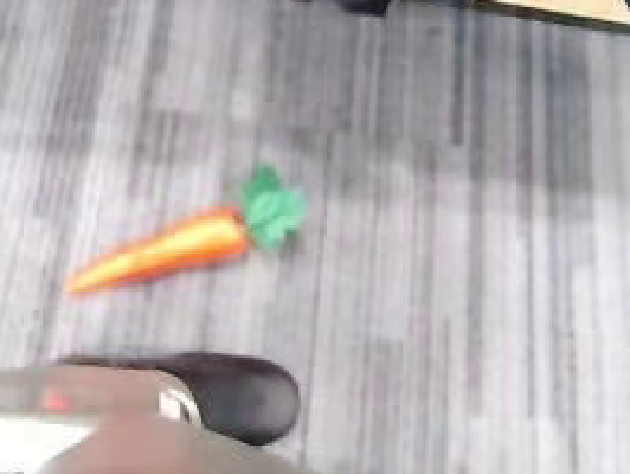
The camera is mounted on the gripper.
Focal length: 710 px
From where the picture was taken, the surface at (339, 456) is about 65.0cm away.
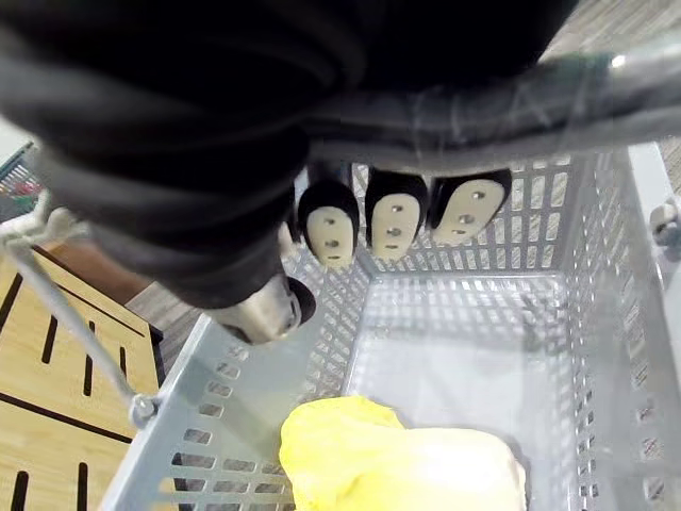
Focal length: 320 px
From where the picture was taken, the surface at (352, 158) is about 6.9cm away.
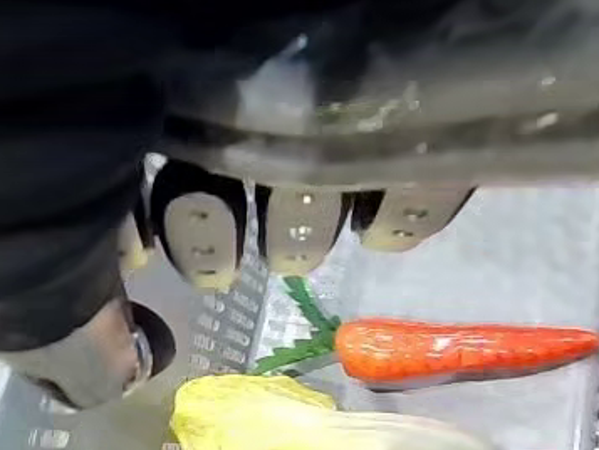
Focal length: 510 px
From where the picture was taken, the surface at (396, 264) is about 35.6cm away.
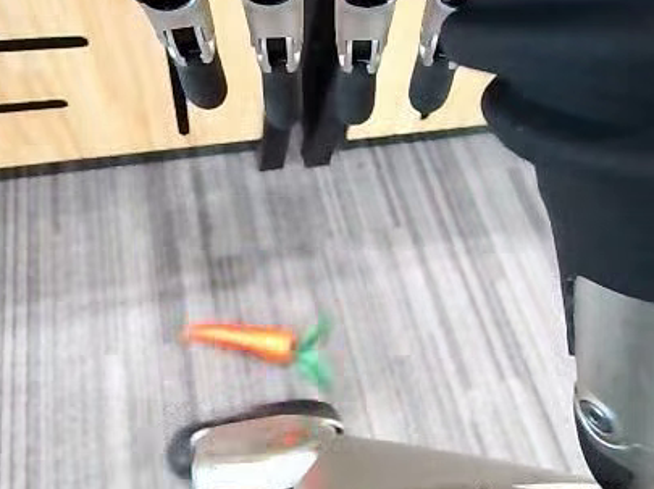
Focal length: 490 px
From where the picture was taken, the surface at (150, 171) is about 77.0cm away.
